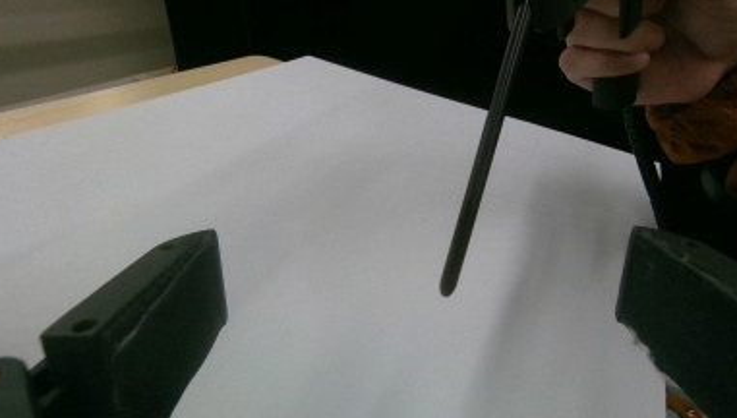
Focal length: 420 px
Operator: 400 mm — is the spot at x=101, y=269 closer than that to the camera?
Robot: Yes
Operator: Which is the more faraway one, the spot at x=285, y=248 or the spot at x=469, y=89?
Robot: The spot at x=469, y=89
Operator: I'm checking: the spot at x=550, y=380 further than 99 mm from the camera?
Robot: Yes
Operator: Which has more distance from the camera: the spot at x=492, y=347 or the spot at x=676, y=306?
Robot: The spot at x=492, y=347
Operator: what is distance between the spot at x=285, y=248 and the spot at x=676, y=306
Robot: 237 mm
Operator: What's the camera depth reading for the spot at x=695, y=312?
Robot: 63 mm
